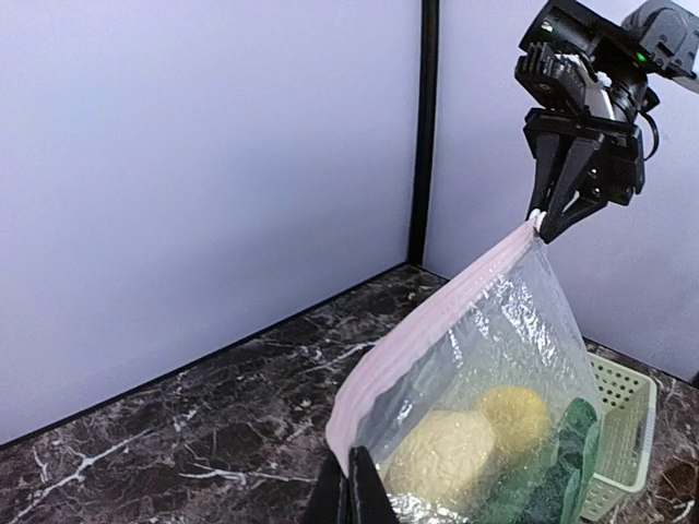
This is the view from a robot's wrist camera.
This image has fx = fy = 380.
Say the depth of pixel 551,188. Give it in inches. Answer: 9.5 in.
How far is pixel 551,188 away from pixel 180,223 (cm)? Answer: 45.5 cm.
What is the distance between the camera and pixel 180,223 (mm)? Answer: 493 mm.
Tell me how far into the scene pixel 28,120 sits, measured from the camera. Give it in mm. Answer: 304 mm.
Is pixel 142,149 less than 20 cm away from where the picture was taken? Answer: No.
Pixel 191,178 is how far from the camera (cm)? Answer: 48.3 cm.
